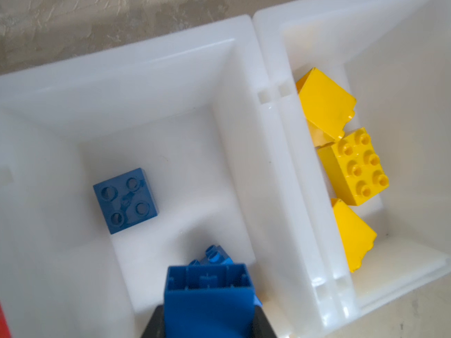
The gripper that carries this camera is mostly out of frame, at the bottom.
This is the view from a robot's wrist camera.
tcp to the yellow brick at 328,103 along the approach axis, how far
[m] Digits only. 0.103
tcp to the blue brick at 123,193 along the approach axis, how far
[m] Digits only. 0.071
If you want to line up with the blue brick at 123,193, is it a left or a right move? left
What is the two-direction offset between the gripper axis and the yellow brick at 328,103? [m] right: 0.081 / up: 0.064
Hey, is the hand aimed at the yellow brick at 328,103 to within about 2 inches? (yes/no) No
